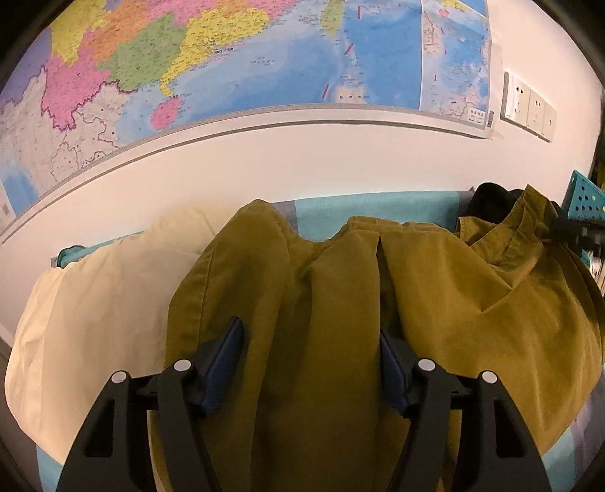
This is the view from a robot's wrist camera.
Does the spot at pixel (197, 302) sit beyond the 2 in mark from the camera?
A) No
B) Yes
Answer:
B
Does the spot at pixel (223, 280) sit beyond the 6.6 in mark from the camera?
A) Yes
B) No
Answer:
B
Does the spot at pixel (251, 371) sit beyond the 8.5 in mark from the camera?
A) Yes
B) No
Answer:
B
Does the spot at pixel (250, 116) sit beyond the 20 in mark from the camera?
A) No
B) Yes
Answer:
A
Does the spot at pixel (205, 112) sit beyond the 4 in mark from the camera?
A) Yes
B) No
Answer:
A
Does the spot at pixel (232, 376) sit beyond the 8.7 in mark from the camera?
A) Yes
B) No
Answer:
B
